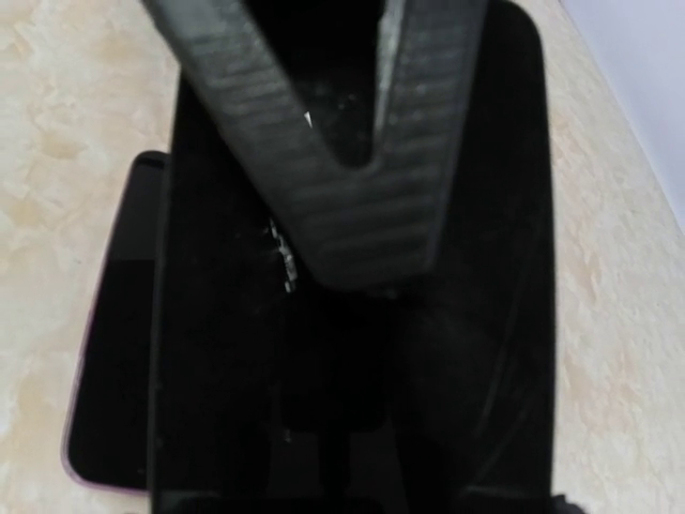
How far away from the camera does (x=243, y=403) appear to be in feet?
0.300

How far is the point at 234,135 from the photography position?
0.210 feet

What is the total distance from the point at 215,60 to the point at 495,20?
0.217ft

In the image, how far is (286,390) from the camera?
0.092 metres

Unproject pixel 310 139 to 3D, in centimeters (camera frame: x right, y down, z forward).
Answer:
(-0.3, -1.4, 6.5)

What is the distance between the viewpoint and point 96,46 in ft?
0.844

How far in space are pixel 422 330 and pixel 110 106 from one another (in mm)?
215

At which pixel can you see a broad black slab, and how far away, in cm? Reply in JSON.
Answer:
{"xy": [352, 321], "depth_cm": 9.4}

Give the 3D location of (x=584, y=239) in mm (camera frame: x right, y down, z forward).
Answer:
(192, -14, 400)

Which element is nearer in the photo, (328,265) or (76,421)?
(328,265)

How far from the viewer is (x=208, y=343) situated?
9.3 cm

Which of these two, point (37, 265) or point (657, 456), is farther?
point (657, 456)

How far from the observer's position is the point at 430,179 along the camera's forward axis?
0.220 feet

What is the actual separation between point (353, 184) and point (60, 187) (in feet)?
0.632

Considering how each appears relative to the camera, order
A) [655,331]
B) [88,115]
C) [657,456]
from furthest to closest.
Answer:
[655,331] → [657,456] → [88,115]

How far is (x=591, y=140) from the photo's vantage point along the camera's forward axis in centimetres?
48.7

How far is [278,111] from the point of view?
6.4 cm
